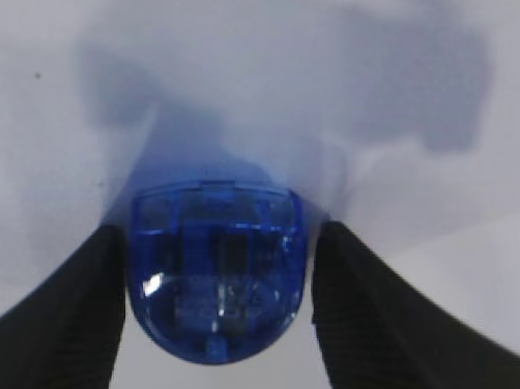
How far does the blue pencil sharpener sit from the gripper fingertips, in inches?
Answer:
approximately 0.8 inches
